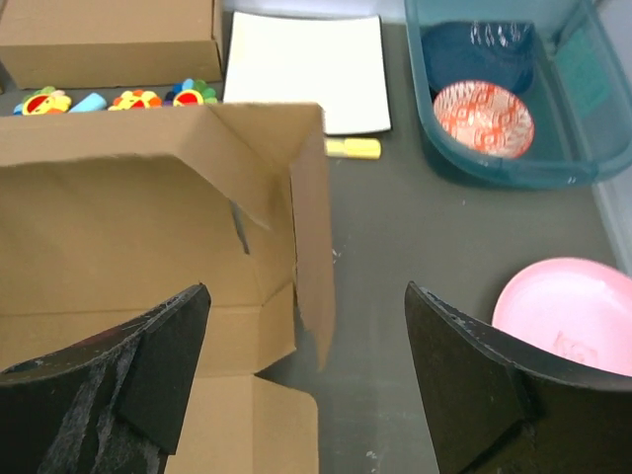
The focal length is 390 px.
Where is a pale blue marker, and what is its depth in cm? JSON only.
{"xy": [93, 103], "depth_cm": 47.3}
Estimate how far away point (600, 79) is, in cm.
47.0
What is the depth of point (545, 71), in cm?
54.3
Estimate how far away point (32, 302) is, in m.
0.354
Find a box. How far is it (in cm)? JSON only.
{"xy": [60, 43], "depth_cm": 45.2}
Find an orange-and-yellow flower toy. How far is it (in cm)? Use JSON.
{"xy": [132, 99], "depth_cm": 47.4}
